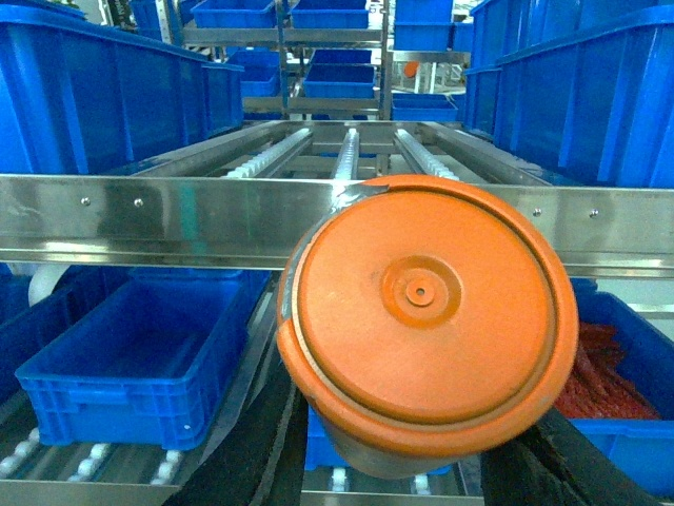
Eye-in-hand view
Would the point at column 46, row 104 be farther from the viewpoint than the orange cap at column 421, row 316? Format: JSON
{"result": true}

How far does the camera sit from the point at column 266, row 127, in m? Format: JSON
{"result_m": 1.074}

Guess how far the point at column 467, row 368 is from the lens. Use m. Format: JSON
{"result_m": 0.063}

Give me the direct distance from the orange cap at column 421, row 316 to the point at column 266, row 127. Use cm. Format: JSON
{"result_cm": 108.9}

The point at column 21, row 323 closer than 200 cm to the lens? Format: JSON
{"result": true}

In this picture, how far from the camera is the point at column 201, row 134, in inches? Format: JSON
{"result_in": 32.9}

